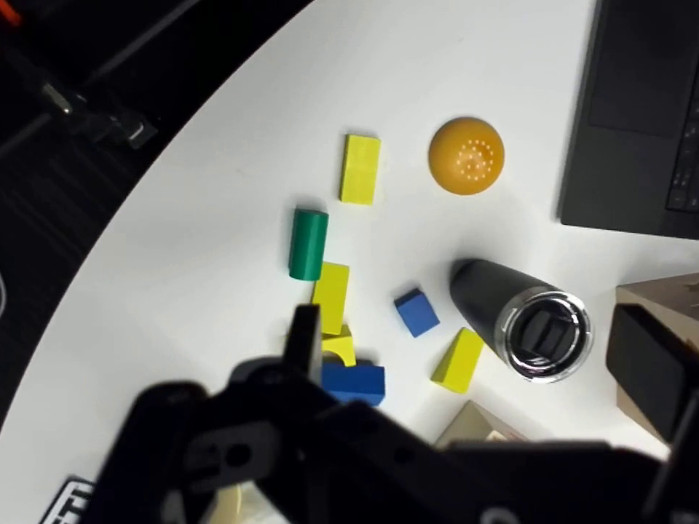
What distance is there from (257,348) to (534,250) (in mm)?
297

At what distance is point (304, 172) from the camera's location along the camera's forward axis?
0.492 meters

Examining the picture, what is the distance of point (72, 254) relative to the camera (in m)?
1.124

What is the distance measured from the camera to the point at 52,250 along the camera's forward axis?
111.5 cm

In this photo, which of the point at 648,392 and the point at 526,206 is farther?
the point at 526,206

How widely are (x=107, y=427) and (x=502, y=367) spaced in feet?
1.315

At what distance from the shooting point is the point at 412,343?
54.2cm

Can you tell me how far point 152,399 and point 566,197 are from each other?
1.664ft

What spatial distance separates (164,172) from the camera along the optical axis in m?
0.476

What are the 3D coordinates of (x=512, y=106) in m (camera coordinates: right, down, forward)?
(0.157, -0.149, 0.510)

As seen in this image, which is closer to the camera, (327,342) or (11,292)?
(327,342)

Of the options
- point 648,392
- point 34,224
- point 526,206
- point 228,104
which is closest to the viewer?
point 648,392

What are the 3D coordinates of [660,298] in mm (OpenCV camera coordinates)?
(306, 36, 520)

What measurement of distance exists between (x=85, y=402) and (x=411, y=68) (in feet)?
1.431

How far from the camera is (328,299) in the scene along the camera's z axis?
512 millimetres

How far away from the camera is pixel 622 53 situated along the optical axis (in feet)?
1.680

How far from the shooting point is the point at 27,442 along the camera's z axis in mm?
511

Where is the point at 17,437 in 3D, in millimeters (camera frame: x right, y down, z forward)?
(-312, 165, 510)

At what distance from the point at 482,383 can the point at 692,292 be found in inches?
8.94

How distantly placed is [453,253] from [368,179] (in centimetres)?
11.7

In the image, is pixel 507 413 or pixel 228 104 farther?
pixel 507 413

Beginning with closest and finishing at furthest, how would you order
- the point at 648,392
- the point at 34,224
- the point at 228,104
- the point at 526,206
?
the point at 648,392
the point at 228,104
the point at 526,206
the point at 34,224

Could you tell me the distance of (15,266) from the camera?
1.109m
